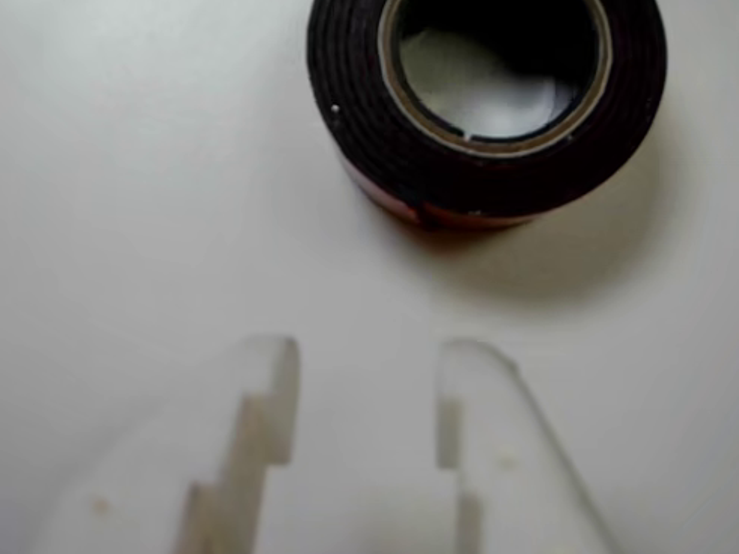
[request] Range to the point at (700, 389)? Report lengths in millimeters.
[reply] 177 mm
[request] Give the depth of the red roll near (486, 66) relative to the camera. Report lengths in millimeters. Not visible? Then just say "can't see it".
[reply] 183 mm
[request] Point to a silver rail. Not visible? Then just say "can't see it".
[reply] can't see it
